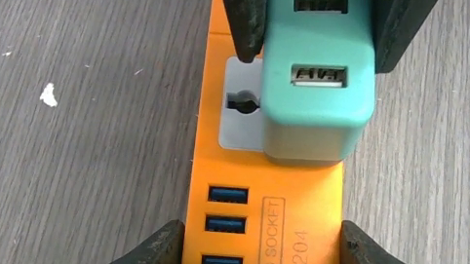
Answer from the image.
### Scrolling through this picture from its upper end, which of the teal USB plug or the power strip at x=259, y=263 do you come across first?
The teal USB plug

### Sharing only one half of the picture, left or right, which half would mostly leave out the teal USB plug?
Left

